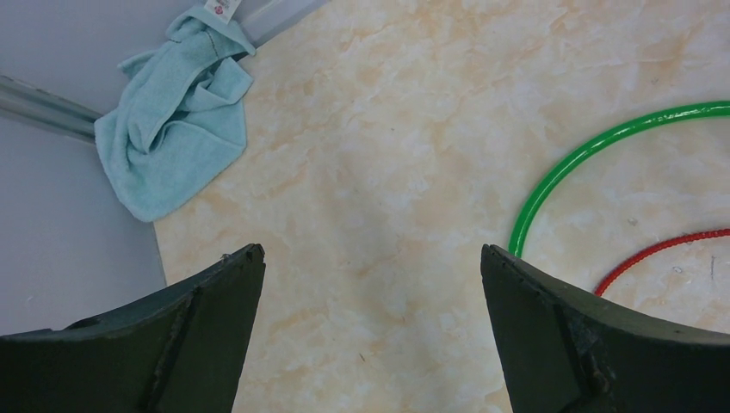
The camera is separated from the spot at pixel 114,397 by 0.064 metres.
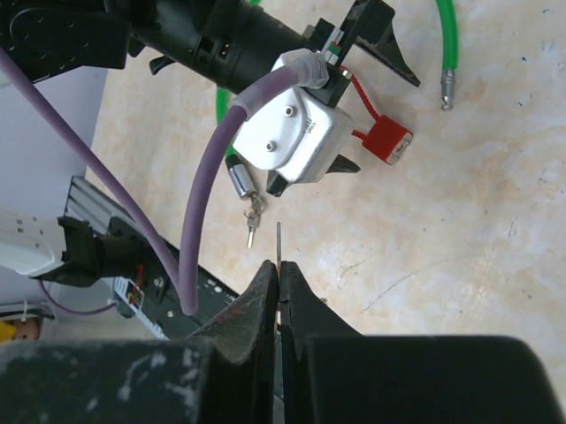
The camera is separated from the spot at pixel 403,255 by 0.335 metres.
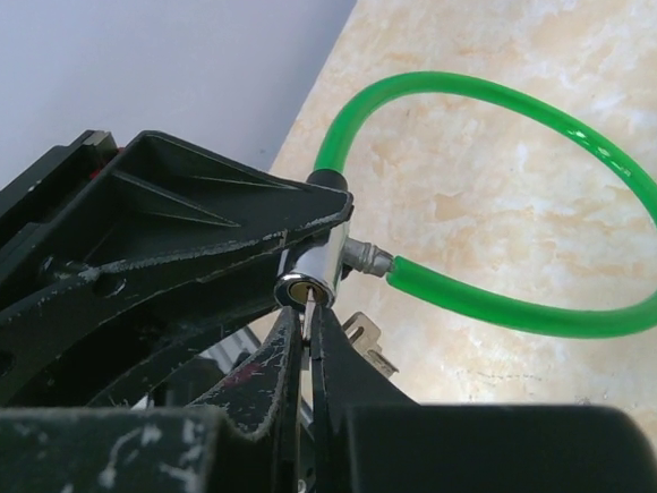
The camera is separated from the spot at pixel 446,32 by 0.524 metres.
